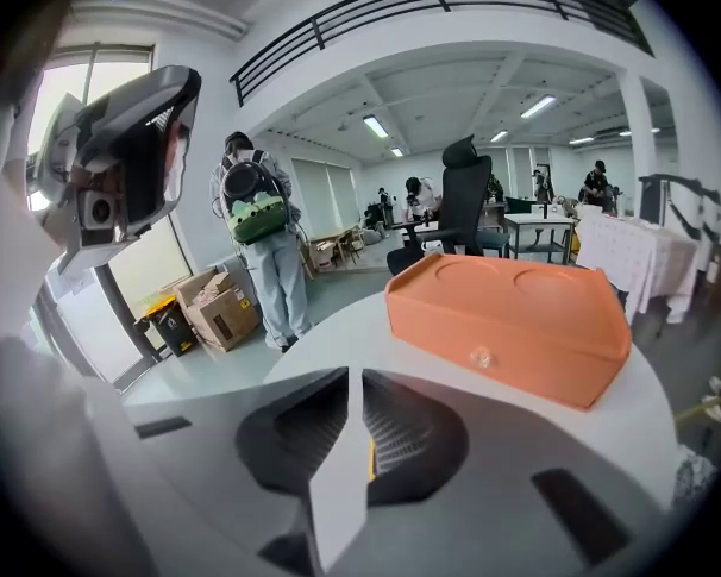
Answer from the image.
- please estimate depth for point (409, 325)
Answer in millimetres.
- 215 millimetres
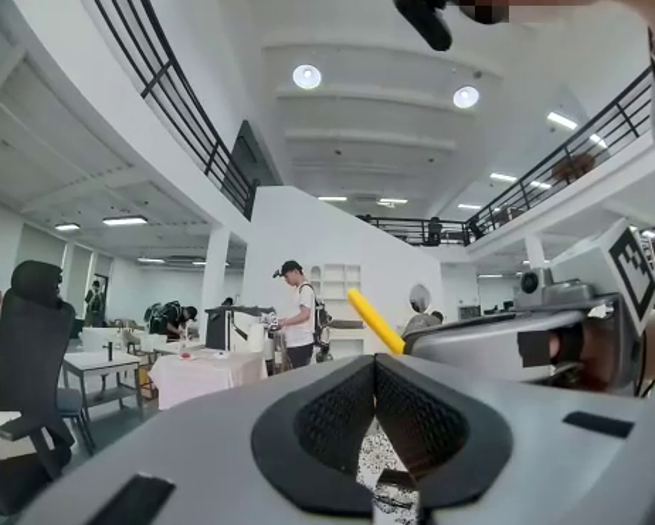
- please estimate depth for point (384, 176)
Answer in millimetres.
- 6444 millimetres
